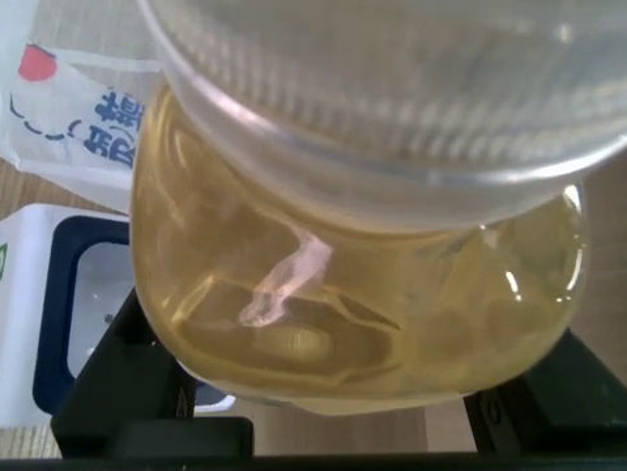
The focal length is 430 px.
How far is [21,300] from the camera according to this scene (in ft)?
0.546

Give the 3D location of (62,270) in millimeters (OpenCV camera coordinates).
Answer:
(-109, 15, 176)

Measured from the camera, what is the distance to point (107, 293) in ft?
0.606

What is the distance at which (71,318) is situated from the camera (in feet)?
0.565

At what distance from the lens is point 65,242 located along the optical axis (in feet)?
0.589

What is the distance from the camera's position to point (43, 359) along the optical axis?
163 mm

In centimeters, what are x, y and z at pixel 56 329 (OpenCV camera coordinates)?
(-10.7, 3.9, 16.8)

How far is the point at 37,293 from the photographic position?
169 millimetres

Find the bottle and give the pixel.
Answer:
(358,262)

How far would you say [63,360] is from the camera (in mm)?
166

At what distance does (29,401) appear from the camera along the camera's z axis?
0.511 feet

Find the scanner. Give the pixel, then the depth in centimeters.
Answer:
(45, 326), 16.7 centimeters
